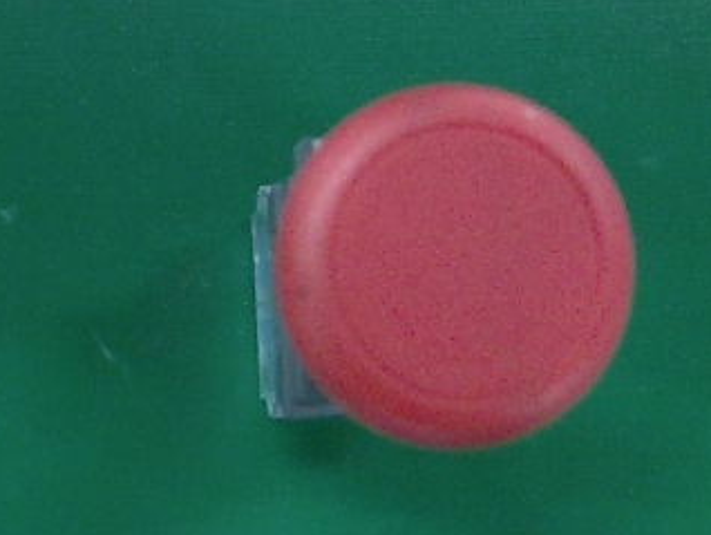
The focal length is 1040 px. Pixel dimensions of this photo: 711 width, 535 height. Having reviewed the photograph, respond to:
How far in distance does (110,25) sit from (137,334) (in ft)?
0.171

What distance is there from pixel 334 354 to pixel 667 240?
0.086 meters

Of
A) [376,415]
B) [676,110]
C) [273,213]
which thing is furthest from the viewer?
[676,110]

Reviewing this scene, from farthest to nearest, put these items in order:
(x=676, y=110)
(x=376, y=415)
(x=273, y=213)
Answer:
(x=676, y=110)
(x=273, y=213)
(x=376, y=415)

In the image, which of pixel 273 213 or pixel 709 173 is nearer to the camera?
pixel 273 213

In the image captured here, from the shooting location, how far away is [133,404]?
17.2cm

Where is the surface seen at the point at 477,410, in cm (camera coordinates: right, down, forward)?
(1.5, 1.8, 13.1)

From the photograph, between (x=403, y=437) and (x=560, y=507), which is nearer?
(x=403, y=437)

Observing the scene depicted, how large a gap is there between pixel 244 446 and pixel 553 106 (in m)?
0.080

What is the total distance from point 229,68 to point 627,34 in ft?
0.232

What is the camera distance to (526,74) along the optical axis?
18.9cm

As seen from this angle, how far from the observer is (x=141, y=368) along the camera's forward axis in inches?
6.78

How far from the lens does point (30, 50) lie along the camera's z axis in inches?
6.76

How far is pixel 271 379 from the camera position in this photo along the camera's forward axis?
17.3 cm

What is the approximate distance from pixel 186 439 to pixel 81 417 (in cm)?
1.8

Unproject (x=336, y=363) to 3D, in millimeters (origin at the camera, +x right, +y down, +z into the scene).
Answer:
(-2, 12, 129)

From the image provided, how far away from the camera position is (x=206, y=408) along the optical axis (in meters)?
0.174

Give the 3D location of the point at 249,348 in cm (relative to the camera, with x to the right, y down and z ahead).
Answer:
(-1.8, 1.4, 17.6)

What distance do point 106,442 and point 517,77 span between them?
9.5 centimetres

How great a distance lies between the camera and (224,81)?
17.8 centimetres

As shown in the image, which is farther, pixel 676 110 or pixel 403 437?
pixel 676 110

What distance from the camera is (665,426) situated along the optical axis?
0.189 metres

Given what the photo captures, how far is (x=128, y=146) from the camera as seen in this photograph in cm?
17.4
